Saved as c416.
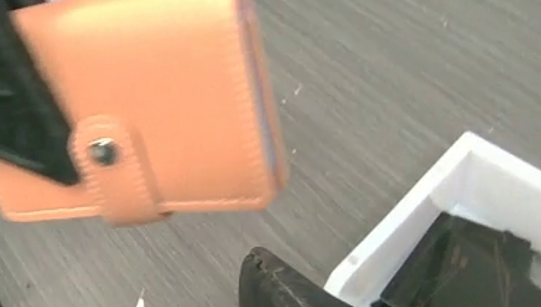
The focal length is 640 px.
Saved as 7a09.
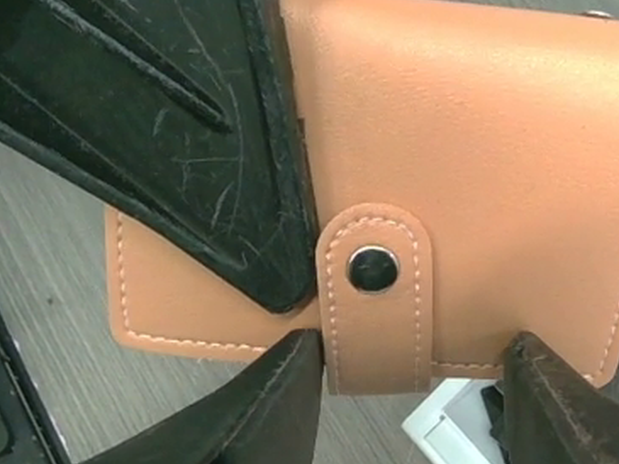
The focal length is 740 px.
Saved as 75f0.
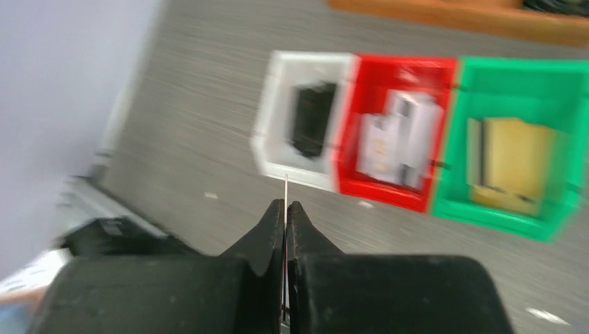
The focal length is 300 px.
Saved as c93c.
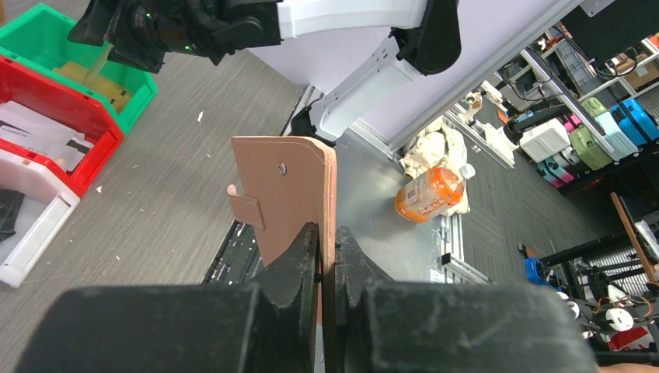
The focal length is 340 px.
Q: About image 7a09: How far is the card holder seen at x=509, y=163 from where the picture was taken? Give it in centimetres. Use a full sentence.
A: The depth of the card holder seen at x=509, y=163 is 12.3 centimeters.
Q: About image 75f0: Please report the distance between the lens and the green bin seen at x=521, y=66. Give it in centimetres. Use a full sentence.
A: The camera is separated from the green bin seen at x=521, y=66 by 30.5 centimeters.
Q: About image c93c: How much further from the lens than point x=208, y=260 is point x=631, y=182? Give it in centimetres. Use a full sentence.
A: The distance from the camera to point x=631, y=182 exceeds that to point x=208, y=260 by 347.8 centimeters.
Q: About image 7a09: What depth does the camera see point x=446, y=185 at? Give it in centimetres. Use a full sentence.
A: The camera is separated from point x=446, y=185 by 12.7 centimeters.
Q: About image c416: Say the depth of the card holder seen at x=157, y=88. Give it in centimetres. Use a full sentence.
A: The card holder seen at x=157, y=88 sits 19.0 centimeters from the camera.
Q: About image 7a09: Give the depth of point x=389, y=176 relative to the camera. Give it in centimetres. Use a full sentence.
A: Point x=389, y=176 appears at a camera distance of 12.9 centimeters.
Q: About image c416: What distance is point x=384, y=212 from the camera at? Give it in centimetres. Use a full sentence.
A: The z-distance from the camera to point x=384, y=212 is 53.1 centimeters.
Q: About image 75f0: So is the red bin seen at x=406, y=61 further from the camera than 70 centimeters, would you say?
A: no
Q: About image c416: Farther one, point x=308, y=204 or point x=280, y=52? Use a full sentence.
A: For point x=308, y=204 versus point x=280, y=52, the deeper object is point x=280, y=52.
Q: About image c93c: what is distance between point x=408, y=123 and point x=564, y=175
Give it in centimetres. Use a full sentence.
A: Point x=408, y=123 and point x=564, y=175 are 416.9 centimeters apart.
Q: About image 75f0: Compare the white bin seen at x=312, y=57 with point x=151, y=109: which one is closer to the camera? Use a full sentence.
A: Checking the white bin seen at x=312, y=57 against point x=151, y=109, the one with less depth is the white bin seen at x=312, y=57.
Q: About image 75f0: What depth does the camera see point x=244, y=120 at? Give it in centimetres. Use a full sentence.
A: In camera coordinates, point x=244, y=120 has a depth of 52.9 centimeters.
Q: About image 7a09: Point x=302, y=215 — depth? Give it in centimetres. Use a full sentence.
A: The distance between the lens and point x=302, y=215 is 13.0 centimeters.
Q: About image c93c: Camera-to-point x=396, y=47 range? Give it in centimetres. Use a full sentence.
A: The camera depth at point x=396, y=47 is 46.8 centimeters.
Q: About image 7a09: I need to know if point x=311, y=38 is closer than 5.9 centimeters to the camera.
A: no
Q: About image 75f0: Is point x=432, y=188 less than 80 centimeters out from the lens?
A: yes
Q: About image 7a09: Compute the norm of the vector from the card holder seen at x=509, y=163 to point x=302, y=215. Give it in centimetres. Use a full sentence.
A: Measured in 3D, the distance from the card holder seen at x=509, y=163 to point x=302, y=215 is 3.7 centimeters.
